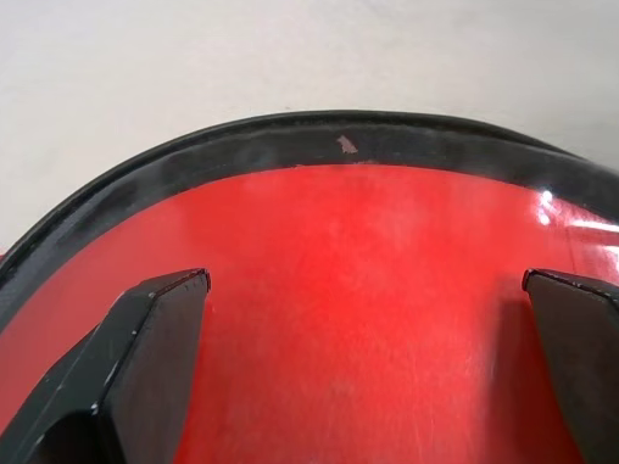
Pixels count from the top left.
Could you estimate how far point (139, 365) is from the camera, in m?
It's 0.067 m away.

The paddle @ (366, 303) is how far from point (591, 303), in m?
Just about 0.047 m.

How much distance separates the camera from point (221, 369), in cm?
Estimated at 10.0 cm.

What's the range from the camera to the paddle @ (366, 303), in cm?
About 10.9 cm.

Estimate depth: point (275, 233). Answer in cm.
12.5 cm or so.

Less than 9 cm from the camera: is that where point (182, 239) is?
nope

